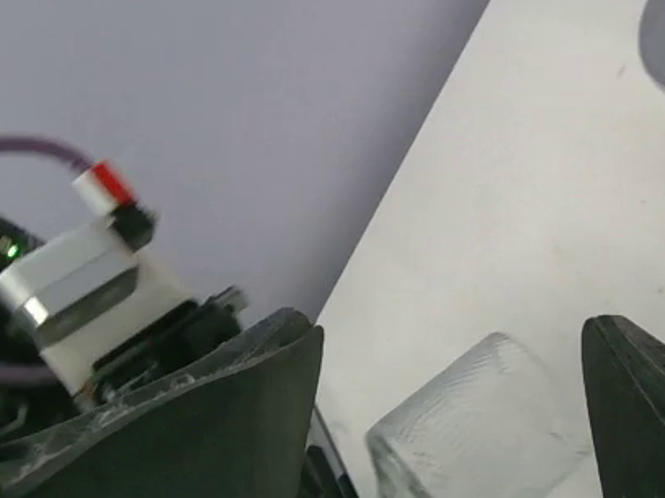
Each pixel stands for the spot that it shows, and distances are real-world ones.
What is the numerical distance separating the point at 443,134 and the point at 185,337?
0.49 m

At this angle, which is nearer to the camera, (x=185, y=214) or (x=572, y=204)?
(x=572, y=204)

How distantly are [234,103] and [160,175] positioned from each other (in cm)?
10.9

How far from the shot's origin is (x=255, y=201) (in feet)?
2.72

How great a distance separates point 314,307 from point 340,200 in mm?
143

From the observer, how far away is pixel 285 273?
34.42 inches

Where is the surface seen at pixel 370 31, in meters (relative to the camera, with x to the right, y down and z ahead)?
(0.043, -0.243, 0.789)

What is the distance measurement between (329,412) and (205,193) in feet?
0.90

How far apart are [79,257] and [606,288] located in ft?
1.10

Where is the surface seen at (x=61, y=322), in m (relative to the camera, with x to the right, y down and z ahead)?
(-0.098, 0.027, 0.282)

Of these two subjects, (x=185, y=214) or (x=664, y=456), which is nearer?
(x=664, y=456)

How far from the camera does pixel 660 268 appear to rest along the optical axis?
427mm

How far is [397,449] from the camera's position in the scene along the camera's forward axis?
274mm

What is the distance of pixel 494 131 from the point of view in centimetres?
65.4

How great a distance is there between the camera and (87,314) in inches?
11.41

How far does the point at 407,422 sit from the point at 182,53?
0.57 m

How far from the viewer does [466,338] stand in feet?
1.91

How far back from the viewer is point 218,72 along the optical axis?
764 millimetres

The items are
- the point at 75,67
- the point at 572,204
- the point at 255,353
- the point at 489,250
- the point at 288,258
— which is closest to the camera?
the point at 255,353

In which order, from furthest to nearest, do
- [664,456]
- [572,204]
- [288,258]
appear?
1. [288,258]
2. [572,204]
3. [664,456]

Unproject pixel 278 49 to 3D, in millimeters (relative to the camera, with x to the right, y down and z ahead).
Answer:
(-55, -213, 770)

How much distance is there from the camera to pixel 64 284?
0.28 m

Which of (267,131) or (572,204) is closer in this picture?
(572,204)
